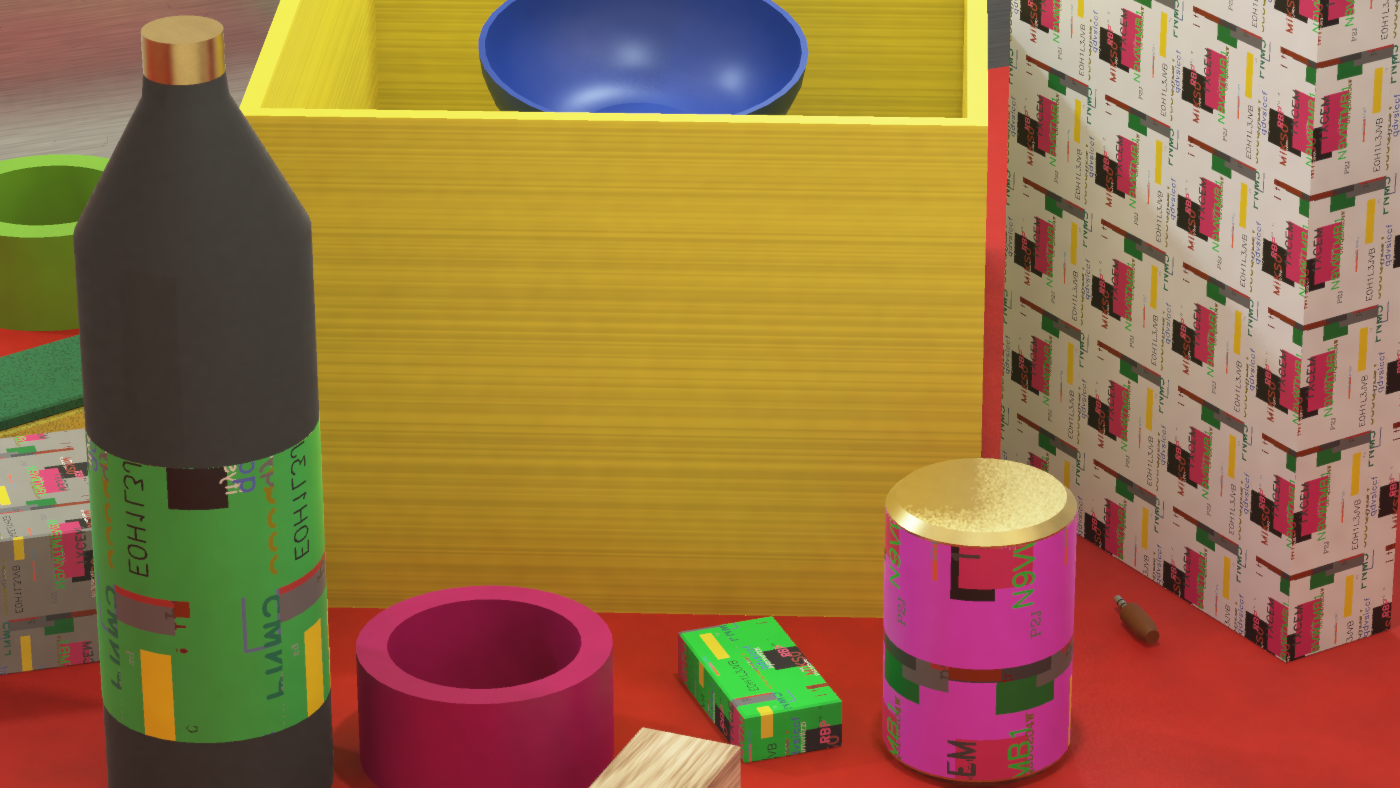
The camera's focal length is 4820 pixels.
> Quick one: depth of the plug at <1137, 621>?
A: 6.3 m
B: 2.0 m
C: 1.1 m
D: 3.5 m
B
> distance camera the can at <978, 621>
A: 3.7 m
B: 1.8 m
B
> distance from camera to the box at <759, 689>?
A: 1.9 m
B: 3.6 m
C: 6.7 m
A
> Which is nearer to the camera, would you say: the spot at <948, 59> or the spot at <1055, 703>?
A: the spot at <1055, 703>
B: the spot at <948, 59>
A
